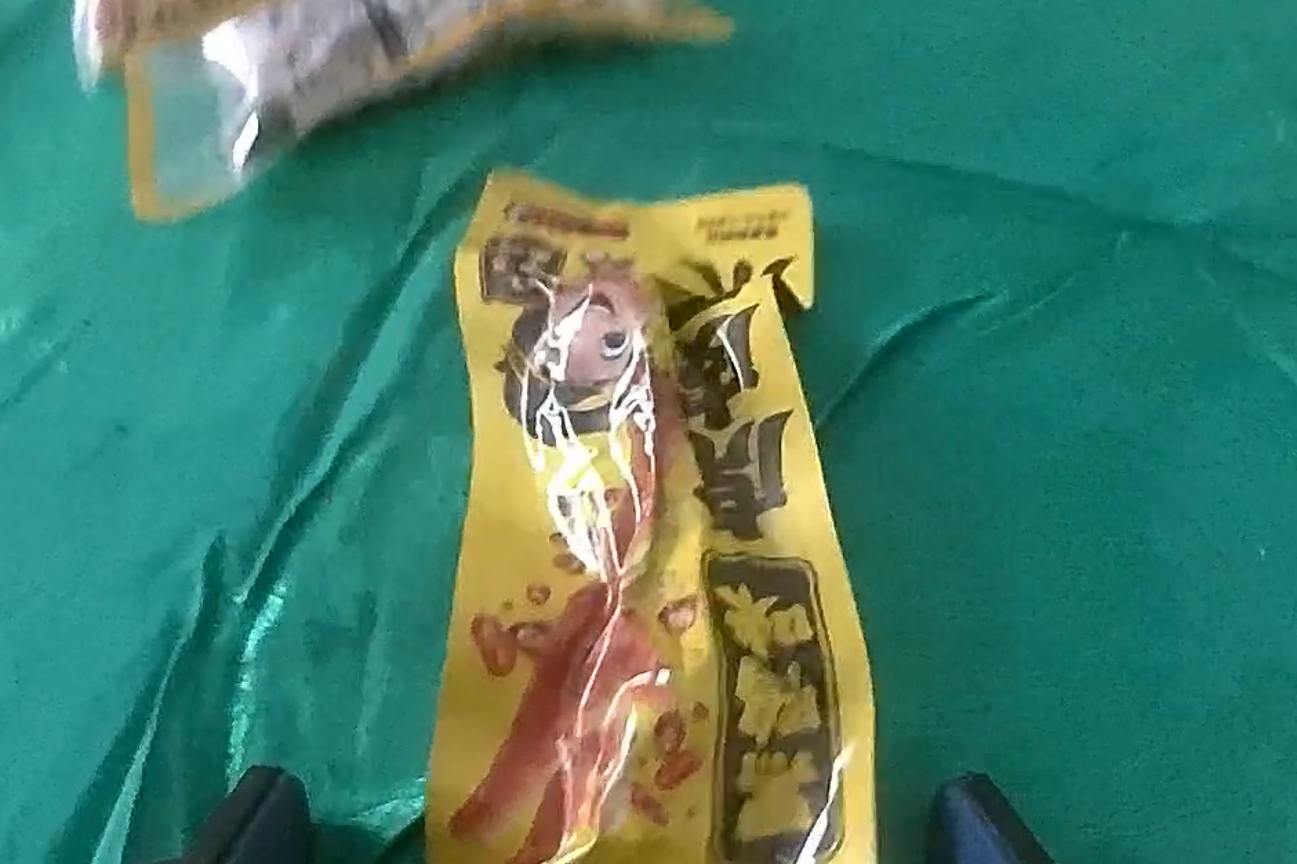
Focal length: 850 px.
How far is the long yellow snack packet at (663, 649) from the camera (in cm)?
12.1
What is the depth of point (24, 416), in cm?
15.1
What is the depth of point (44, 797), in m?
0.116
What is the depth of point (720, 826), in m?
0.102
